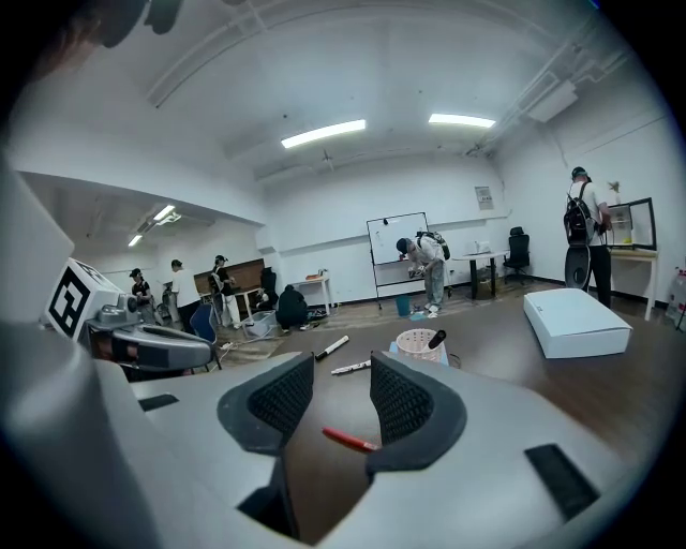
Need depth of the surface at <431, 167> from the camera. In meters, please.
2.973 m
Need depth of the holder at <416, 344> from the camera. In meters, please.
0.311 m
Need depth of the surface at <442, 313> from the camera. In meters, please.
2.210 m
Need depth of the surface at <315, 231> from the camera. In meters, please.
3.529 m
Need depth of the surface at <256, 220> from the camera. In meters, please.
3.191 m
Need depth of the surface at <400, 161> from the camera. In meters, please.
3.071 m
